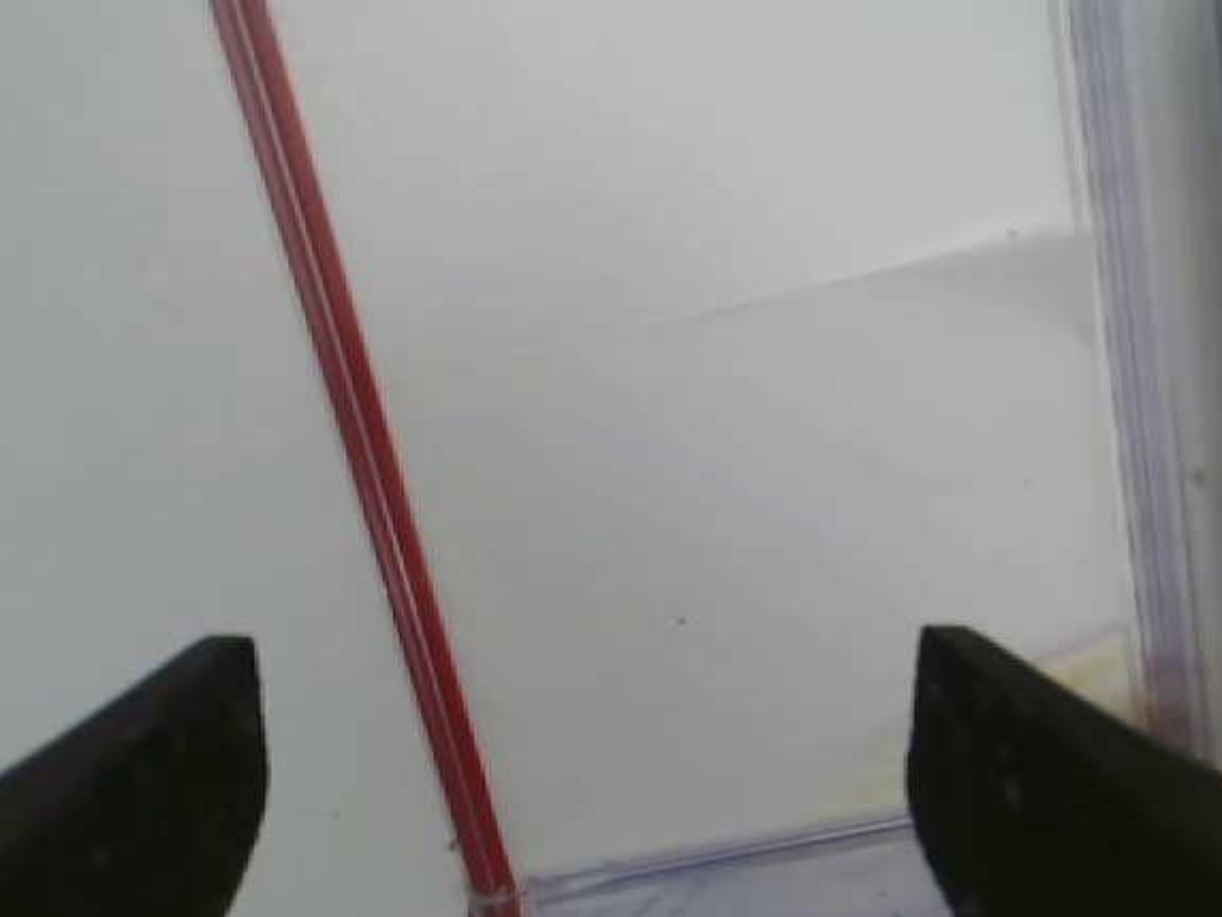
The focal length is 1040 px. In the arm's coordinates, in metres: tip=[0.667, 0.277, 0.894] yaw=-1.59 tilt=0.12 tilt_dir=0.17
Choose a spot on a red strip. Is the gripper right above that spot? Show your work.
Red strip: pixel (477, 828)
Spot straight below the gripper: (592, 461)
Gap right in the picture ≈ -0.029 m
Gap up in the picture ≈ -0.094 m
Picture right, in the arm's axes = (cos(yaw), sin(yaw)) = (cos(-1.59), sin(-1.59)) = (-0.019, -1.000)
Picture up, in the arm's axes = (-sin(yaw), cos(yaw)) = (1.000, -0.019)
Move = gap right × picture right + gap up × picture up = -0.029 × (-0.019, -1.000) + (-0.094) × (1.000, -0.019) = (-0.093, 0.031) m
New position = tip + move = (0.667, 0.277) + (-0.093, 0.031) = (0.574, 0.308) m
Length of the move = √((-0.093)² + 0.031²) = 0.098 m
Lined up (within 0.02 m)? 0.098 ≥ 0.02, so no
